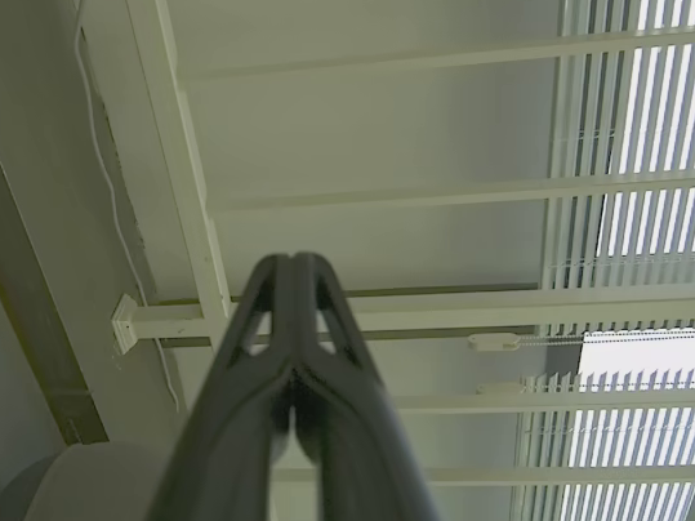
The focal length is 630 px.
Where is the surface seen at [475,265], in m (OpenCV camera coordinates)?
(0.212, 0.006, 1.094)

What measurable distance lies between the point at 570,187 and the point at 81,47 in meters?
0.719

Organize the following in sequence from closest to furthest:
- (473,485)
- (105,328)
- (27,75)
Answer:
(27,75) < (105,328) < (473,485)

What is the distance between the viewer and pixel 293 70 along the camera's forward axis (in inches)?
29.49

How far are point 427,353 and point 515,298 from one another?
293mm

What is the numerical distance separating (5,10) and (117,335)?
0.504m

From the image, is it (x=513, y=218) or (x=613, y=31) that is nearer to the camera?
(x=613, y=31)

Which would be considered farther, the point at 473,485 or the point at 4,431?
the point at 473,485

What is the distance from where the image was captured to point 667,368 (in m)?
1.115

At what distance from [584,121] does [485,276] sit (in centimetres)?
31.6

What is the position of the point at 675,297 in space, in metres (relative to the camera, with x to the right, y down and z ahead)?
(0.466, 0.052, 0.958)

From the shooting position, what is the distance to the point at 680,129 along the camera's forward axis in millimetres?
878

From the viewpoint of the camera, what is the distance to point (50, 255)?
0.766m

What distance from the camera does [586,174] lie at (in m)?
0.925

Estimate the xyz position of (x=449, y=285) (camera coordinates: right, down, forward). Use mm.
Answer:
(172, 42, 1114)

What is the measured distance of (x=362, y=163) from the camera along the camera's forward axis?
3.391 ft

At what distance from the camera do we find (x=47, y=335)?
801 mm

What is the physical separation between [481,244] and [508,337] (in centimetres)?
16.0

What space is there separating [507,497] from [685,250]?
1.925 ft

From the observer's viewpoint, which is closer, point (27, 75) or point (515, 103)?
point (27, 75)

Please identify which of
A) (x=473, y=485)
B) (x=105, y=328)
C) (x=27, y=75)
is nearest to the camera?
(x=27, y=75)

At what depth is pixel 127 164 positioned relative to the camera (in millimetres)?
1027

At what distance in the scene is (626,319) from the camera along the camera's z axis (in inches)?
37.89
